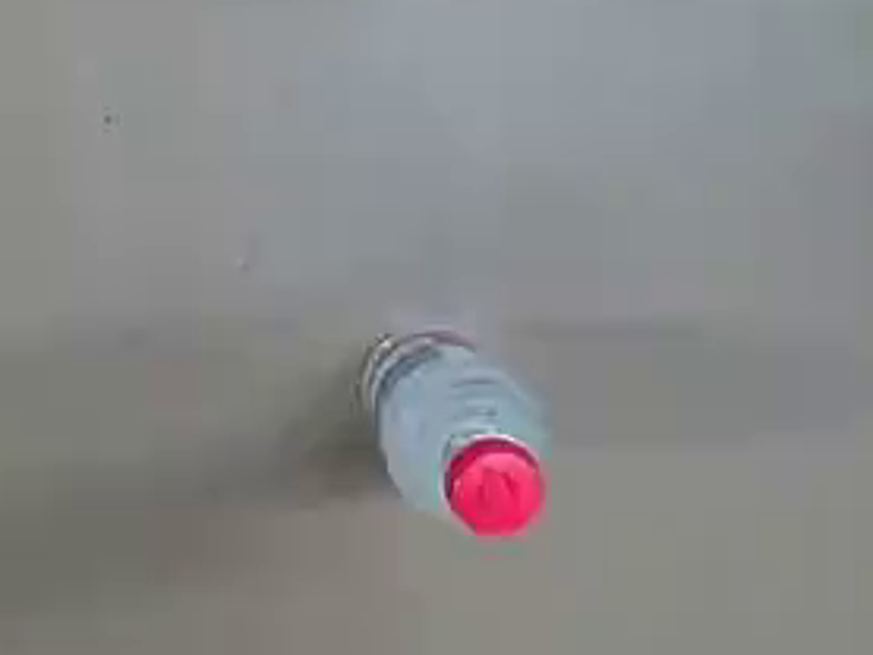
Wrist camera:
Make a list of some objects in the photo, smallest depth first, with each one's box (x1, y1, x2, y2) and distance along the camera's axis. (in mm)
1. red object: [444, 438, 545, 538], 406 mm
2. plastic bottle: [359, 331, 545, 538], 420 mm

